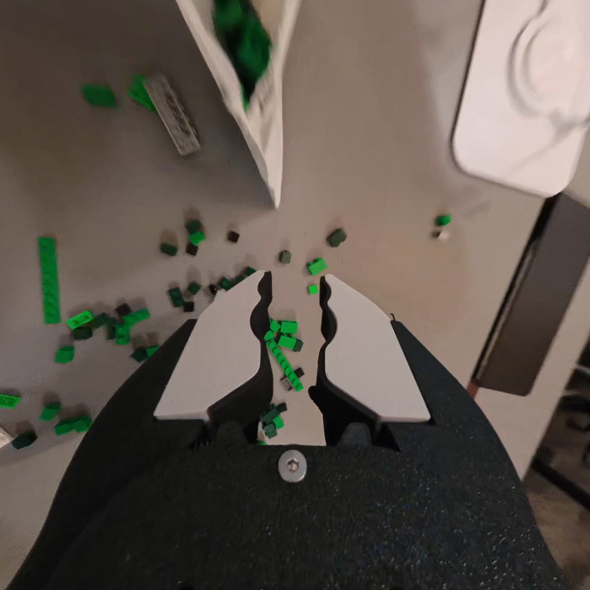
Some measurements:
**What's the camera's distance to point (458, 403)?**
I'd estimate 2.6 inches.

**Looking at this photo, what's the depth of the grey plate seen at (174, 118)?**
That's 7.2 inches.

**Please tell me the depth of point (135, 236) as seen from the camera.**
Its depth is about 7.6 inches.

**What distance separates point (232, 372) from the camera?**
Estimated at 2.9 inches.

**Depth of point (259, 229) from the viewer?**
Looks like 8.5 inches.

